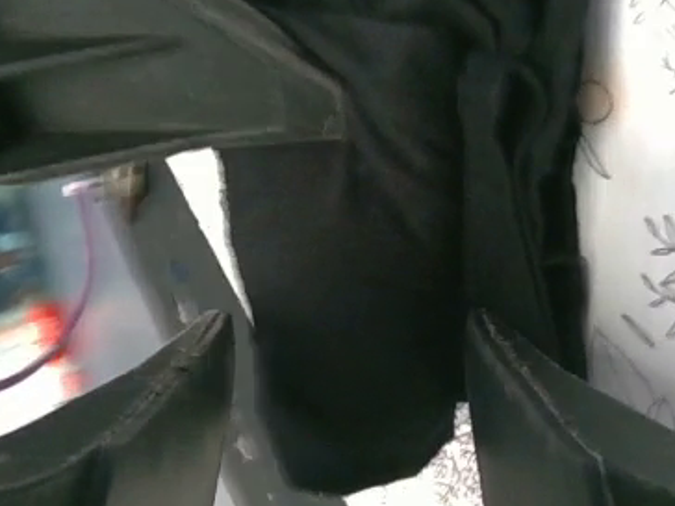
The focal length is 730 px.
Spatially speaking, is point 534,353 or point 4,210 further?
point 4,210

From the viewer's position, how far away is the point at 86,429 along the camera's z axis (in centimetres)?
8.7

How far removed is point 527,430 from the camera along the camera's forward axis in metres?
0.097

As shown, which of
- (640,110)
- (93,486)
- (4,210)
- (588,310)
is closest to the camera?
(93,486)

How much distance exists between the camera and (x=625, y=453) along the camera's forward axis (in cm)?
7.7

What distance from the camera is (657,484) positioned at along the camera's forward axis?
62 millimetres

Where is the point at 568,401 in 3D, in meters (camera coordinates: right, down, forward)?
(0.030, 0.019, 0.094)

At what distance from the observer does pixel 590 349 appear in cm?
14.4

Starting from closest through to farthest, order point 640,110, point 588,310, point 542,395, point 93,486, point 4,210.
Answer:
point 93,486 → point 542,395 → point 640,110 → point 588,310 → point 4,210

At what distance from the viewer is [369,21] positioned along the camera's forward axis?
5.22 inches

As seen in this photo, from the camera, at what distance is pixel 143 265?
423 millimetres

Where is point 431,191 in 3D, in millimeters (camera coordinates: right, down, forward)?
(17, -11, 135)

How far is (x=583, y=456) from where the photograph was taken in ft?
0.248

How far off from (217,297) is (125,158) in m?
0.185

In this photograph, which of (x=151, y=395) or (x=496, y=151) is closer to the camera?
(x=151, y=395)

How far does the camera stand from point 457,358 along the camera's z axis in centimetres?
14.7

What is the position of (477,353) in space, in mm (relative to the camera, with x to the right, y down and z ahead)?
(26, 18, 134)

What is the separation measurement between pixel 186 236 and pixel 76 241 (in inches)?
11.02

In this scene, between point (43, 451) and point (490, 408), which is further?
point (490, 408)

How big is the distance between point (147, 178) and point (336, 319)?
259 mm

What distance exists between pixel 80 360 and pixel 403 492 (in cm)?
54.5

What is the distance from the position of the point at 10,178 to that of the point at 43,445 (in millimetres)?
80

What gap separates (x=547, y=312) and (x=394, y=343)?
3.0 cm
